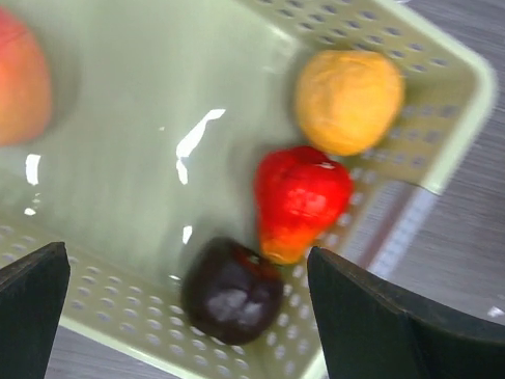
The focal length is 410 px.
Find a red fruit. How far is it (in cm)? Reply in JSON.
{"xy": [302, 190], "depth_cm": 22.6}
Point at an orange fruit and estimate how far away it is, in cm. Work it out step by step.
Location: (351, 91)
Opposite edges: (295, 103), (401, 103)
Span in pixels = 401 - 295 = 106 px
Physical span ≈ 5.7 cm
Distance = focal length · physical span / span in pixels = 410 · 5.7 / 106 = 22.0 cm
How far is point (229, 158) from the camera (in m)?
0.271
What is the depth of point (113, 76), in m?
0.256
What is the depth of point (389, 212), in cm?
21.2
